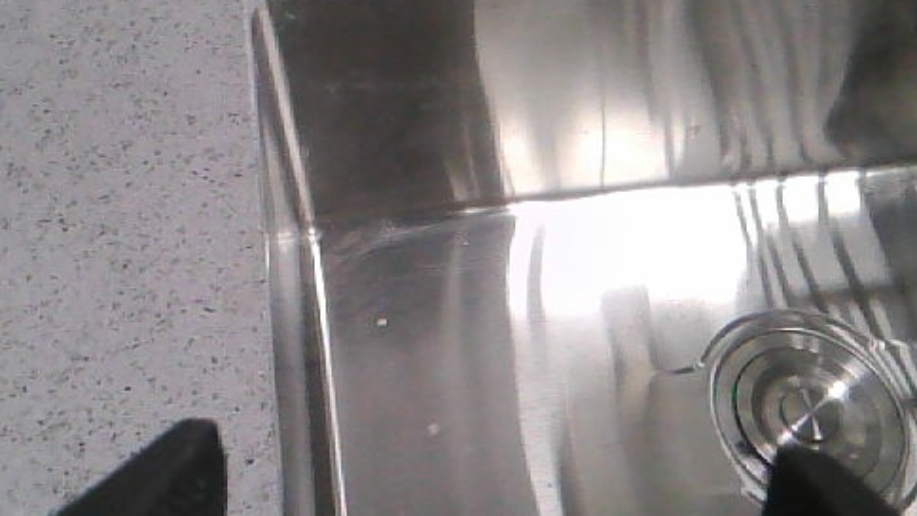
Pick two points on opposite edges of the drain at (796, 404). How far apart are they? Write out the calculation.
Physical size ~ 11.8 cm
Endpoints: (710, 398), (910, 412)
Size in pixels = sqrt((910 - 710)**2 + (412 - 398)**2) = 200 px
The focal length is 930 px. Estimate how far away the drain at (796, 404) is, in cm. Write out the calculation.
Depth = focal length * physical size / size in pixels = 930 * 11.8 / 200 = 54.9 cm
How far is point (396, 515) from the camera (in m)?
0.492
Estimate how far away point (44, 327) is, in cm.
32.0
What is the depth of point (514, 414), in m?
0.528
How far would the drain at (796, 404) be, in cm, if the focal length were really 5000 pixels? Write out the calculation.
Depth = focal length * physical size / size in pixels = 5000 * 11.8 / 200 = 295.0 cm
